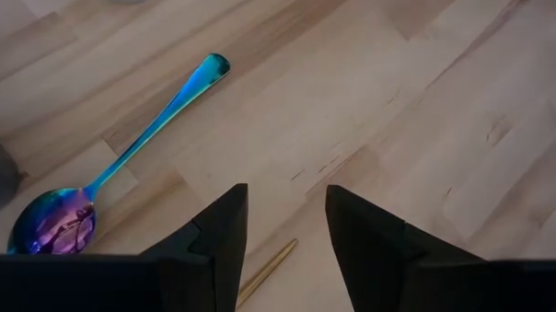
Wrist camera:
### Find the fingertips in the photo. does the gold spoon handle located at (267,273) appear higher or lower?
Lower.

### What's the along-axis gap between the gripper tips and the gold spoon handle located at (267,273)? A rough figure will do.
Approx. 9 cm.

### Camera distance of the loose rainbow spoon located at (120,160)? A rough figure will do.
Approx. 21 cm.

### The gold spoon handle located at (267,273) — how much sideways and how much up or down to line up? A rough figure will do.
Left: 1 cm, then down: 11 cm.

